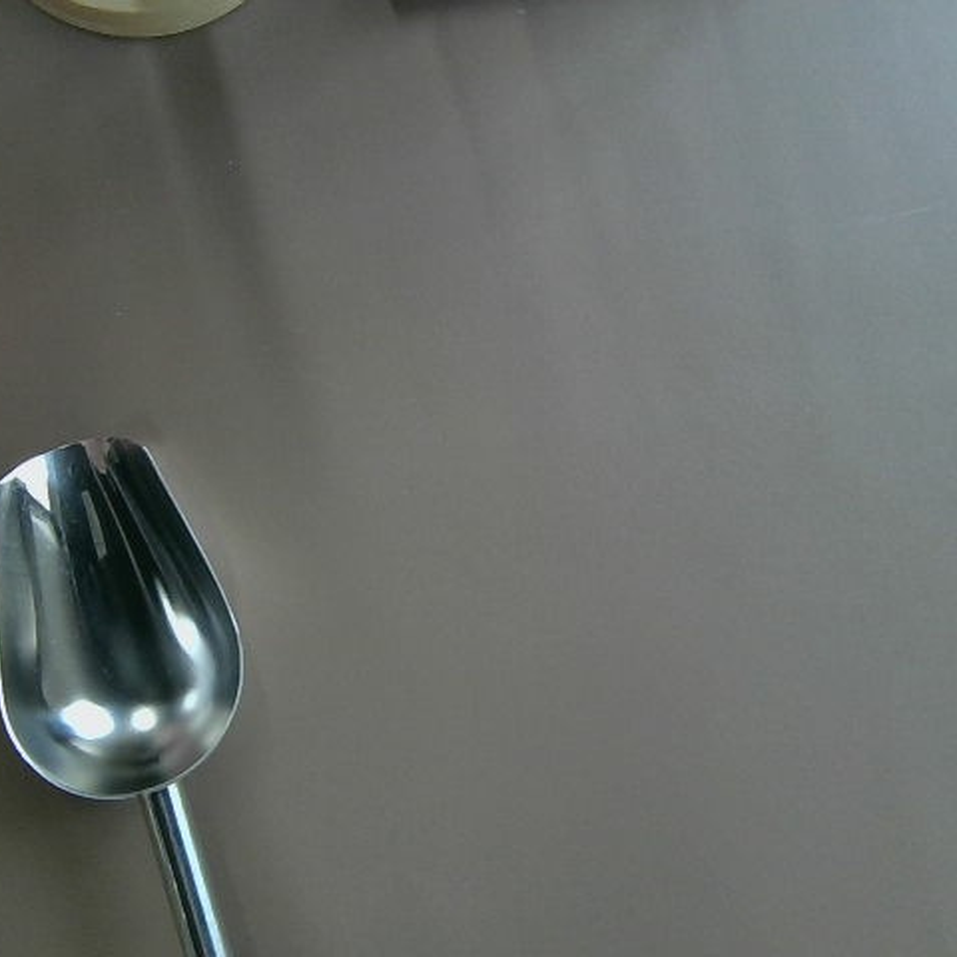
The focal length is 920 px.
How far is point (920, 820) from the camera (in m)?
0.436
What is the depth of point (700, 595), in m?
0.427
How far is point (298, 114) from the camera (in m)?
0.411
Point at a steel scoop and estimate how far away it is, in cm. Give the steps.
Position in the image: (118, 640)
Edges: (1, 708), (239, 691)
Size in the image = √((239 - 1)² + (708 - 691)²) = 239 px
Real size ≈ 9.4 cm
Depth = focal length × real size / size in the image = 920 × 9.4 / 239 = 36.2 cm
